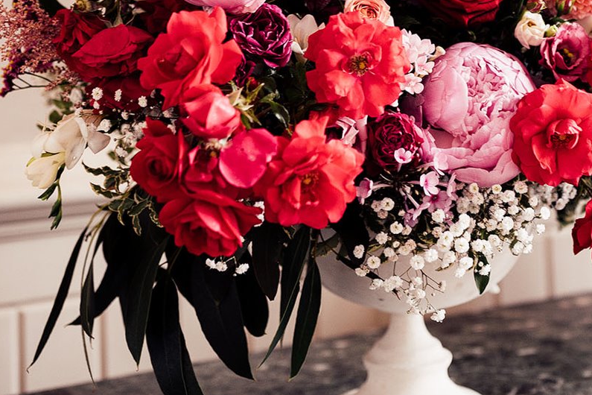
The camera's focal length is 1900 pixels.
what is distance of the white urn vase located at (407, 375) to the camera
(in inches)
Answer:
57.6
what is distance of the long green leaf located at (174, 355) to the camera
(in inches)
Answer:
52.3
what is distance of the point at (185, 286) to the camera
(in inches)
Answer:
52.8
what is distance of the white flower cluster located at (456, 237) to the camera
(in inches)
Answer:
53.4
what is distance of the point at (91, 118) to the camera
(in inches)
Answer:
53.1
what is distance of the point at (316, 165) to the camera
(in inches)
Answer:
48.4
